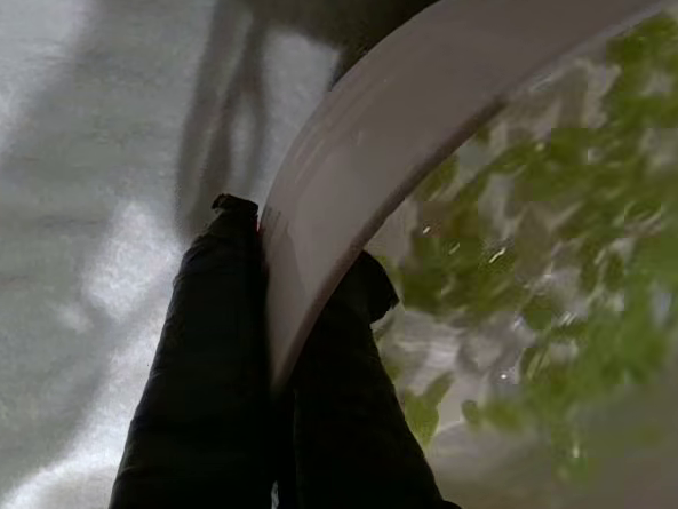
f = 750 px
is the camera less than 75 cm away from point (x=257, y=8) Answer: yes
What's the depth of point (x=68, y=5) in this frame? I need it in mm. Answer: 279
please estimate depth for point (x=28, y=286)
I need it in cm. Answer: 32.3
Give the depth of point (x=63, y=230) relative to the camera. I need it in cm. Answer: 32.0
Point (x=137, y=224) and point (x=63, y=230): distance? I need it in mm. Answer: 35
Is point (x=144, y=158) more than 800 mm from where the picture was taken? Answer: no
